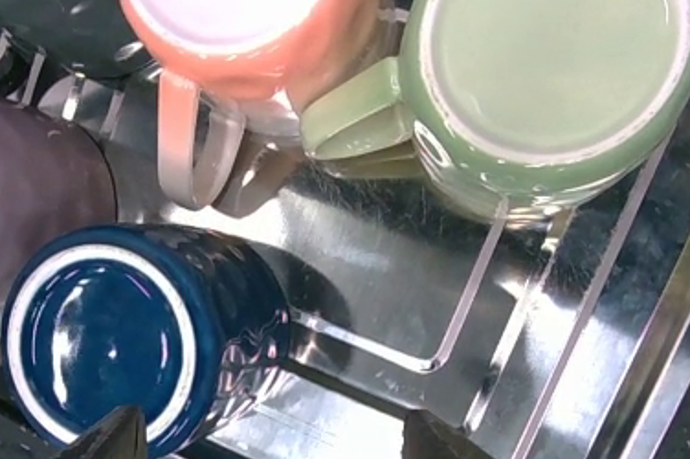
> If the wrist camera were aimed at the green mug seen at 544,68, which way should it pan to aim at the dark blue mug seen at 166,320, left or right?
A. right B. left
B
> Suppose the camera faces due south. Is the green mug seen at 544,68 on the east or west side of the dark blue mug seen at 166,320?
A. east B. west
B
